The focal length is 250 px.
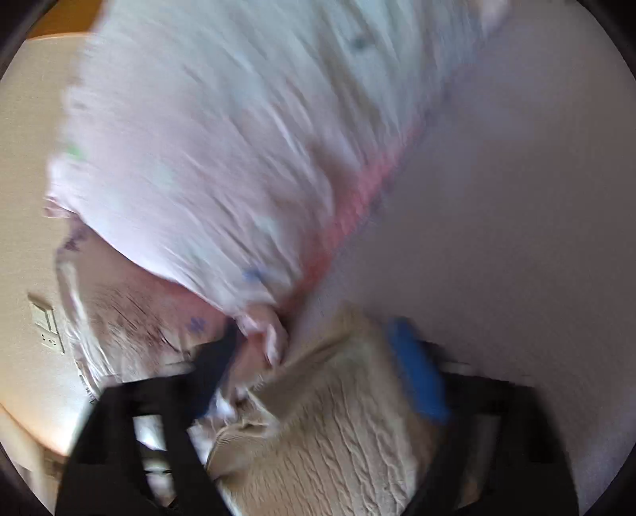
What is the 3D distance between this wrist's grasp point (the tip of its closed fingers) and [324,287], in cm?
11.9

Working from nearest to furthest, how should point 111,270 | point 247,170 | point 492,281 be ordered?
point 492,281, point 247,170, point 111,270

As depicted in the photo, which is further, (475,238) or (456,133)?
(456,133)

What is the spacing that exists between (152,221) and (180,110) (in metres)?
0.08

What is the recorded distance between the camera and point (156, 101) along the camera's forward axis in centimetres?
9.6

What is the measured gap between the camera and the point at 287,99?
0.11 m

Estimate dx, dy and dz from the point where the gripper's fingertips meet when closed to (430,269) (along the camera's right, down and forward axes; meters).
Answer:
(0.075, -0.031, 0.021)

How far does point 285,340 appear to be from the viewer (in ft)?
0.80

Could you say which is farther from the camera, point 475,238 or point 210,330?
point 210,330

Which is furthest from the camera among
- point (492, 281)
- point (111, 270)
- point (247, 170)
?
point (111, 270)

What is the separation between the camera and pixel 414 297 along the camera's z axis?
155mm

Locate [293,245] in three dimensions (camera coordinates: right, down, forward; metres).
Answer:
(-0.017, -0.011, 0.177)

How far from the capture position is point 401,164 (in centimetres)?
20.2

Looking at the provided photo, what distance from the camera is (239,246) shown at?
6.49 inches

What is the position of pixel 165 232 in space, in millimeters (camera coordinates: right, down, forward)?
(-106, -20, 148)

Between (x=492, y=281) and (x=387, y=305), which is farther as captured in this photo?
(x=387, y=305)

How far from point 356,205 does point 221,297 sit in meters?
0.14

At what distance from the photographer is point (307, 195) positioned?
155mm

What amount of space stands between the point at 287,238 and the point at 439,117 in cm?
17.3

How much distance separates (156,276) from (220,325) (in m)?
0.09

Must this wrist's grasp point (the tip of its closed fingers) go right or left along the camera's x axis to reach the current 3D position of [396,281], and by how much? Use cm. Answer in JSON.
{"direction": "right", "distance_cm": 5.8}

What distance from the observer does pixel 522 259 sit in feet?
0.32

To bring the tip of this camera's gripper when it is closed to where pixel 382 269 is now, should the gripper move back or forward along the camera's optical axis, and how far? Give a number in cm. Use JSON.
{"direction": "forward", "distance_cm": 6.1}

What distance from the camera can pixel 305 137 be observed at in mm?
131

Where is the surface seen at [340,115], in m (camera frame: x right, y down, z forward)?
(0.014, -0.088, 0.129)

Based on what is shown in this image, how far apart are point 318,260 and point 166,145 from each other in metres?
0.15

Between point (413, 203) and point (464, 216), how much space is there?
0.05 metres
